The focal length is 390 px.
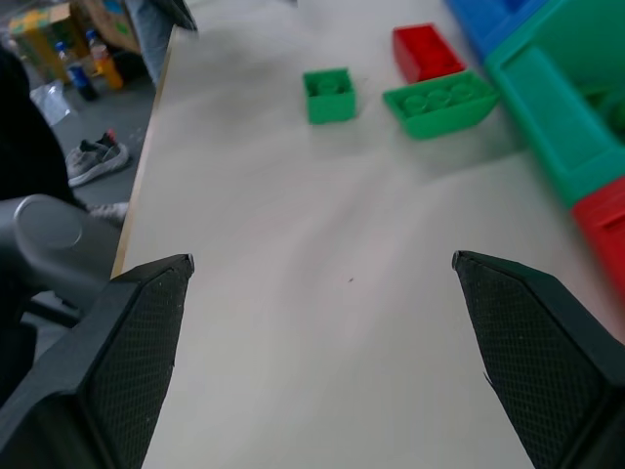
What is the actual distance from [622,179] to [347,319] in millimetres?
124

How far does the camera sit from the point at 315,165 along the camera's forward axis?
0.760 feet

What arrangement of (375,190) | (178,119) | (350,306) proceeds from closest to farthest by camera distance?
(350,306) → (375,190) → (178,119)

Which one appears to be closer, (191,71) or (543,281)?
(543,281)

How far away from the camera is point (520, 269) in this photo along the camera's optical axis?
0.266ft

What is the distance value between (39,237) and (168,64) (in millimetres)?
204

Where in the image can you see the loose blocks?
[330,95]

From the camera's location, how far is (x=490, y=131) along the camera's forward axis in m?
0.237

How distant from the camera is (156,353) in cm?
7.6

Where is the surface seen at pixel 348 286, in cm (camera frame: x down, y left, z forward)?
(2.5, -1.9, 18.1)

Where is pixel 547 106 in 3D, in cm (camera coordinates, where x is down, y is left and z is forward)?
(-6.6, -12.6, 19.9)

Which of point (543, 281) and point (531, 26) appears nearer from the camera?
point (543, 281)

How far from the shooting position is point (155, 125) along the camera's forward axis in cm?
26.9

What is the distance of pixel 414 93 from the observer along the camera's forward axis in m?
0.232

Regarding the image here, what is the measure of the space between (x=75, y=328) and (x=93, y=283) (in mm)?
375

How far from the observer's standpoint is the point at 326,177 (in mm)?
225

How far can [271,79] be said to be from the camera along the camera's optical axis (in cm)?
29.2
